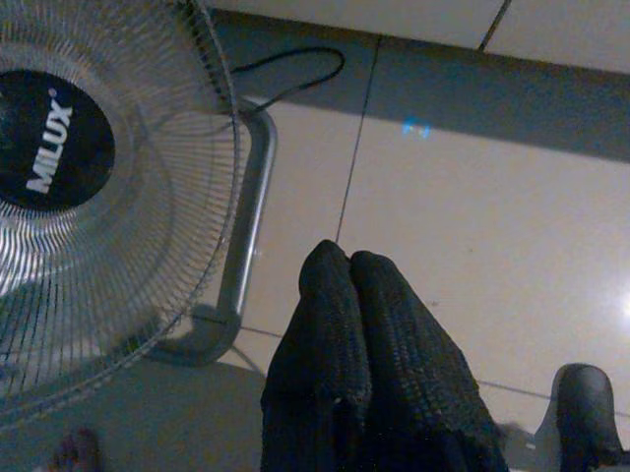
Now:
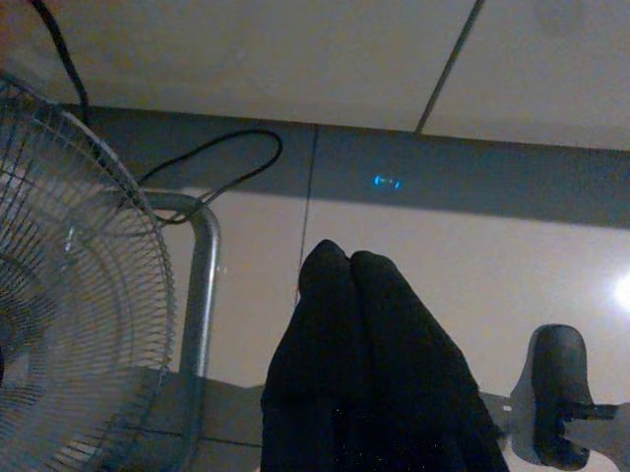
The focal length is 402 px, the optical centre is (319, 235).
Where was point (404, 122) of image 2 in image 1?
[467, 39]
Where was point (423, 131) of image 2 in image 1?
[486, 48]
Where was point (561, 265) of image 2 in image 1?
[603, 193]
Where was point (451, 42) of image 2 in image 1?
out of view
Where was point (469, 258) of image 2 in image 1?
[514, 179]
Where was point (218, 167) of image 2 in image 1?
[282, 77]
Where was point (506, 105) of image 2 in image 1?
[573, 15]
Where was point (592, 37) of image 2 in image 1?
out of view
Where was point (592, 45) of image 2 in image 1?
out of view
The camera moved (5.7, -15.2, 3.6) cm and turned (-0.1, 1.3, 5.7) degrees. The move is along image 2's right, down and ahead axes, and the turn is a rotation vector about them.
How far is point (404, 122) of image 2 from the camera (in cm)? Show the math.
Match in image 1: (467, 39)
Lens distortion: small
Corrected for the turn = (467, 39) rotated by (0.1, -1.3, -5.7) degrees = (437, 26)
Parallax in y = 26 − 122 = -96 px
Pixels from centre = 26 − 235 = -209 px
Depth = (focal length × move down − pixels from centre × move ahead) / parallax = (402 × (-15.2) − (-209) × 3.6) / (-96) = (-6110.4 − (-752.4)) / (-96) = -5358 / (-96) = 55.8 cm
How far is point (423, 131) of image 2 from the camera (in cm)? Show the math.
Match in image 1: (486, 48)
Lens distortion: small
Corrected for the turn = (486, 48) rotated by (0.1, -1.3, -5.7) degrees = (456, 34)
Parallax in y = 34 − 131 = -97 px
Pixels from centre = 34 − 235 = -201 px
Depth = (focal length × move down − pixels from centre × move ahead) / parallax = (402 × (-15.2) − (-201) × 3.6) / (-97) = (-6110.4 − (-723.6)) / (-97) = -5386.8 / (-97) = 55.5 cm
